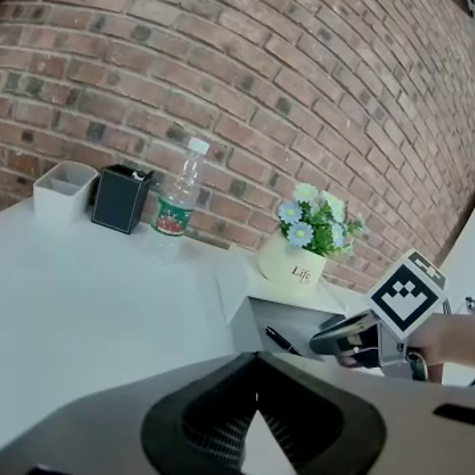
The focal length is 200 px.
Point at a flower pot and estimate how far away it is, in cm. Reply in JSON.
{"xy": [289, 267], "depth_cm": 33.3}
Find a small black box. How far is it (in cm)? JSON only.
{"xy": [124, 186], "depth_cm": 33.7}
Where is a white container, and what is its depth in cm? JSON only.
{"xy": [68, 207], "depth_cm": 29.0}
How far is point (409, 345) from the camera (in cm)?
17.8
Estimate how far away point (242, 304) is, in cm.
28.8
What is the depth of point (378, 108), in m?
0.48
